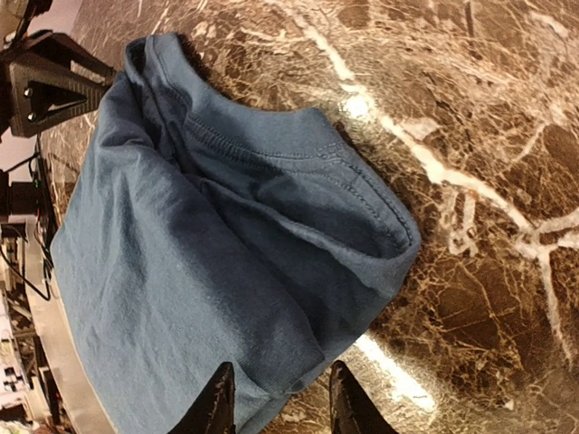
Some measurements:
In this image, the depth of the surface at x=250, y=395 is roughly 105 mm.
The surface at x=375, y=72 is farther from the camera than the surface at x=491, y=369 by 25 mm.
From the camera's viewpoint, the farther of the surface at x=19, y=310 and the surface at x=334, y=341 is the surface at x=19, y=310.
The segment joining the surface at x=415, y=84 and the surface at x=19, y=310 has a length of 3946 mm.
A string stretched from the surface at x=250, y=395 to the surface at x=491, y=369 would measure 91 mm.
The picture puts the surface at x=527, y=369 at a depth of 76 mm.
